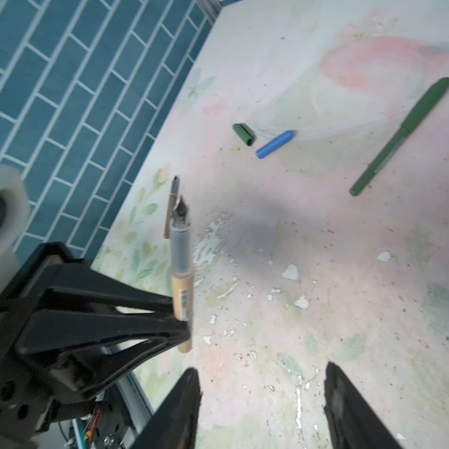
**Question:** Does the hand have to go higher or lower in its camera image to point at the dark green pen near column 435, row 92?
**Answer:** Up.

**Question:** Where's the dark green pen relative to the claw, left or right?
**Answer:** Right.

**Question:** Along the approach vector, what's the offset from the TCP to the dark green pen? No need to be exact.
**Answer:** 23 cm.

